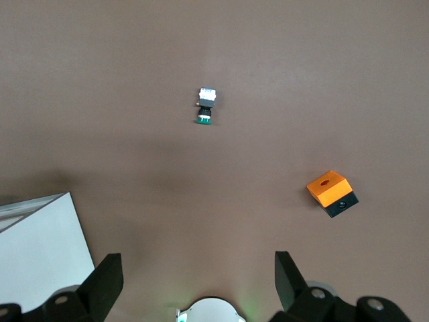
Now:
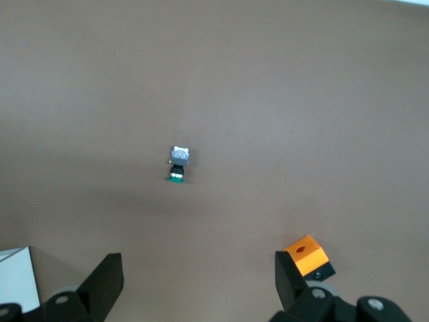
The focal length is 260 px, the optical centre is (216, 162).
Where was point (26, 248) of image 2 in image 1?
[67, 193]
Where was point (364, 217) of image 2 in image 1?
[385, 151]
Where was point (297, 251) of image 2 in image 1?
[322, 184]
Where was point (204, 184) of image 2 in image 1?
[230, 124]
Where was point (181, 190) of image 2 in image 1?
[209, 131]
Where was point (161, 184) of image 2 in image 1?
[189, 127]
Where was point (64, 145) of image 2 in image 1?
[93, 93]
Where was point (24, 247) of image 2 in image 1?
[66, 193]
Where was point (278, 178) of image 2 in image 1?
[303, 116]
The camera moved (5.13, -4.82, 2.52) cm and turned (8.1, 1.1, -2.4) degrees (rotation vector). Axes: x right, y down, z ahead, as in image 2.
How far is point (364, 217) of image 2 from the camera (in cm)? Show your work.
Match in image 1: (385, 151)
Lens distortion: small
With the camera's turn undone = (385, 151) rotated by (-8.1, -1.1, 2.4) degrees = (378, 195)
Disparity in y = 195 - 217 = -22 px
Pixels from centre = 195 - 162 = 33 px
Depth = (focal length * move down - pixels from centre * move ahead) / disparity = (260 * (-4.82) - 33 * 2.52) / (-22) = (-1253.2 - 83.16) / (-22) = -1336.36 / (-22) = 60.7 cm
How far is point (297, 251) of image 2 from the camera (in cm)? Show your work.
Match in image 1: (322, 184)
Lens distortion: small
With the camera's turn undone = (322, 184) rotated by (-8.1, -1.1, 2.4) degrees = (317, 226)
Disparity in y = 226 - 251 = -25 px
Pixels from centre = 226 - 162 = 64 px
Depth = (focal length * move down - pixels from centre * move ahead) / disparity = (260 * (-4.82) - 64 * 2.52) / (-25) = (-1253.2 - 161.28) / (-25) = -1414.48 / (-25) = 56.6 cm
